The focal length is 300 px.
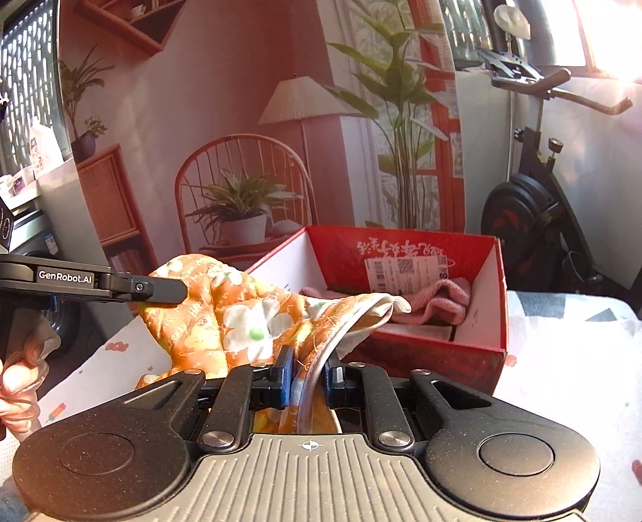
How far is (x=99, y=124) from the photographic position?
0.679 metres

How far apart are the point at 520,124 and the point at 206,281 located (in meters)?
1.460

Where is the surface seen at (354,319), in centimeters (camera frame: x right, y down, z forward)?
(2.3, 1.8, 14.1)

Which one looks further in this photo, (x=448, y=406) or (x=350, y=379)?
(x=350, y=379)

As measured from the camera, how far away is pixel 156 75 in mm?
642

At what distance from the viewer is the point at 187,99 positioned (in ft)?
2.273

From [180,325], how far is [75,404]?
15.32 inches

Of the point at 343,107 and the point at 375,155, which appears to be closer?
the point at 343,107

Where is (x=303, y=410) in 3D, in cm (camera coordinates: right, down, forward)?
(-0.1, 5.6, 12.1)

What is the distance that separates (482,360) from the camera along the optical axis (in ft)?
0.641

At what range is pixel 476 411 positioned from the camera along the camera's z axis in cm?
6.0

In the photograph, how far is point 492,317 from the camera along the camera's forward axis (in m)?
0.247

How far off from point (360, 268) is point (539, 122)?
84.7 cm

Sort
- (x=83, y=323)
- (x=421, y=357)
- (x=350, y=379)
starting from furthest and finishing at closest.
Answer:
1. (x=83, y=323)
2. (x=421, y=357)
3. (x=350, y=379)

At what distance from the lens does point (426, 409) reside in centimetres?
7.2

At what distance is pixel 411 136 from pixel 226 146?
1.772 feet

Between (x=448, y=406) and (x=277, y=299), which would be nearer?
(x=448, y=406)

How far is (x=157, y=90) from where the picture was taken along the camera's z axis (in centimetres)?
66.5

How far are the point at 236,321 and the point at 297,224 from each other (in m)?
0.727

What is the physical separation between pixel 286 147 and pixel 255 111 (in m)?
0.138

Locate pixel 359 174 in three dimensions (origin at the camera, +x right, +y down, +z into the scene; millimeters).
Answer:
(156, -313, 833)

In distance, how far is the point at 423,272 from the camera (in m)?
0.424

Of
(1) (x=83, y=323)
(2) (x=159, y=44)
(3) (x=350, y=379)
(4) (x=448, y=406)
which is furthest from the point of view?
(1) (x=83, y=323)
